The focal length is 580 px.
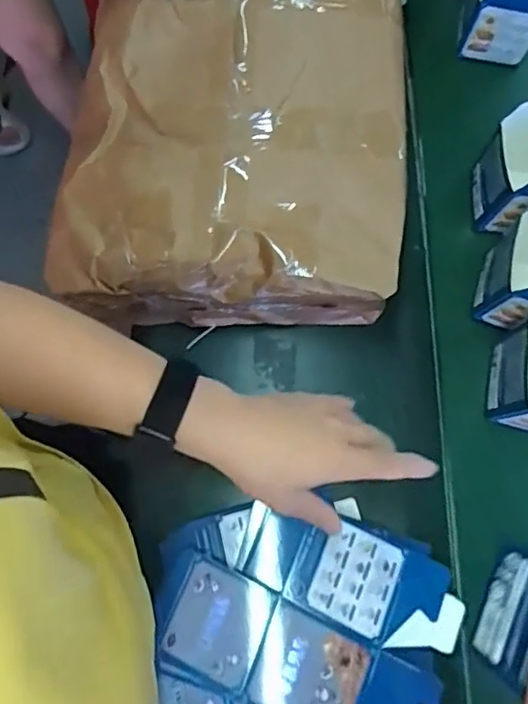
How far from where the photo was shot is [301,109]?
0.55 metres

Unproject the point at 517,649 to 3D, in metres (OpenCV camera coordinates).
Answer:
(0.158, 0.178, 0.404)

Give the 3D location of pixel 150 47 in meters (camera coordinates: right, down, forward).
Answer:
(-0.123, -0.327, 0.567)

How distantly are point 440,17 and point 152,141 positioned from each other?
1.434ft

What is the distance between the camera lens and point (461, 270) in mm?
654

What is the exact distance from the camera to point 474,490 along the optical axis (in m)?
0.67

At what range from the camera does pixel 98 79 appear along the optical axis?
578mm

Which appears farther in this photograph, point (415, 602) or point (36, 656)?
point (415, 602)

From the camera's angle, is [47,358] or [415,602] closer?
[47,358]

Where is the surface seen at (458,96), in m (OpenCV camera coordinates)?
(0.271, -0.356, 0.748)

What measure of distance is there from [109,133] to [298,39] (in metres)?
0.22

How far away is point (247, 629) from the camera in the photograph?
0.54 meters

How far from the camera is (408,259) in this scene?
0.62m

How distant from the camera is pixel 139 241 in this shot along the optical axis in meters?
0.52

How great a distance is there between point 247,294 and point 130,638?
0.28m

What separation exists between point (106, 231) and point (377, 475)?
0.32 metres

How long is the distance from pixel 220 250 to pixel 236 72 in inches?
7.76

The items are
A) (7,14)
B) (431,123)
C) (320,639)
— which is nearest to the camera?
(320,639)

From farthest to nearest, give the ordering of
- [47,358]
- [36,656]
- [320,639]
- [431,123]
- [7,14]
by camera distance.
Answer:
[7,14]
[431,123]
[320,639]
[47,358]
[36,656]

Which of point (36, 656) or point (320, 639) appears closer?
point (36, 656)

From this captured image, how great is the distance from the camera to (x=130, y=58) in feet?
1.86

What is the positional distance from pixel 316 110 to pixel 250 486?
0.37 meters

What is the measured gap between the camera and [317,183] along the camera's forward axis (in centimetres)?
53.6
